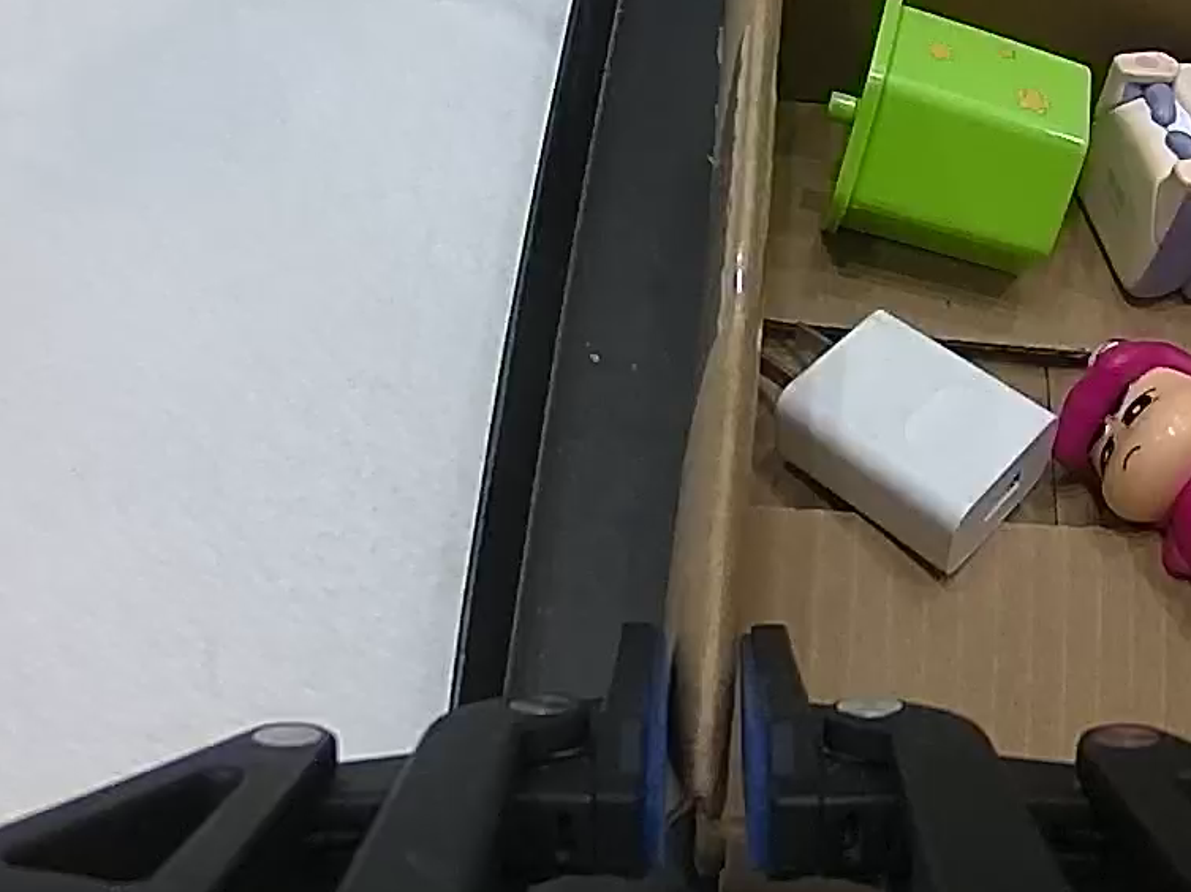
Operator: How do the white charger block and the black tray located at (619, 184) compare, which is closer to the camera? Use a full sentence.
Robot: Of the white charger block and the black tray located at (619, 184), the camera is closer to the white charger block.
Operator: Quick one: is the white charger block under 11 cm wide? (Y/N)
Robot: Y
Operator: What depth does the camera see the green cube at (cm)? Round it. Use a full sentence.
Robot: The distance from the camera to the green cube comes out to 23 cm.
